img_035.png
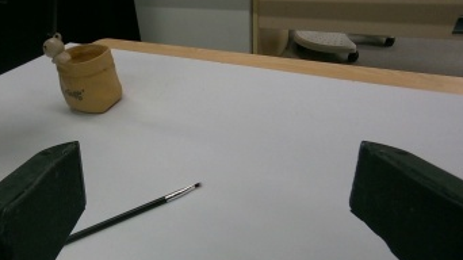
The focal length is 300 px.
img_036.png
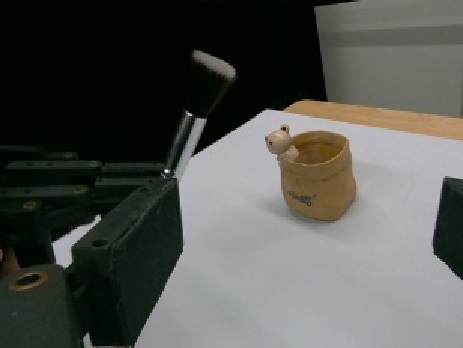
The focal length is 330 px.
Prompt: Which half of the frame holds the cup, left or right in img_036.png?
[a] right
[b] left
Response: a

